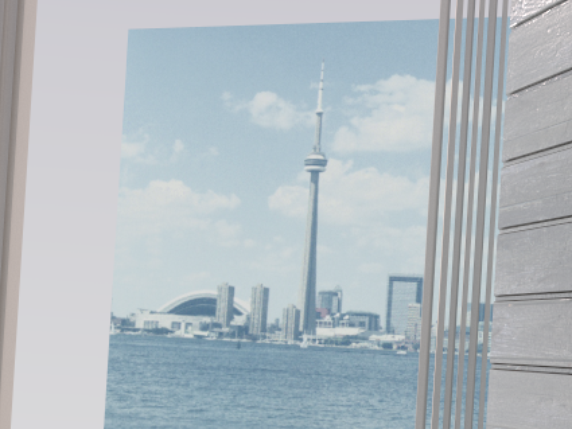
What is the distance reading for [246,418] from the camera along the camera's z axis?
3220 centimetres

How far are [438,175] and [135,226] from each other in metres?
31.2

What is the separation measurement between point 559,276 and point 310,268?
99.4 ft

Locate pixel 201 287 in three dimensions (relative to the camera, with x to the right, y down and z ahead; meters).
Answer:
(-2.34, 2.01, 32.98)

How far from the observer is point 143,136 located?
3391cm

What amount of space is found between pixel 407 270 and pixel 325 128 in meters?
4.45

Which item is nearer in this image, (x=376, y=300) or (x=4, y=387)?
(x=4, y=387)

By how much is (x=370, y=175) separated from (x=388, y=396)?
5845 millimetres

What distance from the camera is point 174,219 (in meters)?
33.4

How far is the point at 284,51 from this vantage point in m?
33.2

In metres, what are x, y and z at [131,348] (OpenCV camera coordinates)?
(-4.34, 3.77, 33.22)

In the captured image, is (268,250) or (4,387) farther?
(268,250)

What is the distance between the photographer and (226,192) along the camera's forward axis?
33.1 m

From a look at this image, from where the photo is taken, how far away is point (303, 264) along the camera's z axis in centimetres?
3237

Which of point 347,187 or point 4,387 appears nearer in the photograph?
point 4,387

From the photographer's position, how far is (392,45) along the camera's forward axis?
32.6 meters

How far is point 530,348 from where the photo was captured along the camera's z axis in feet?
6.98

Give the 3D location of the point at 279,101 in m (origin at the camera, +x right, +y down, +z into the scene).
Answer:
(-0.22, -3.05, 33.11)

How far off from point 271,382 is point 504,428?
99.4ft

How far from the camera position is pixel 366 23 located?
3280 cm

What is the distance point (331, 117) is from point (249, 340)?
6.39 m
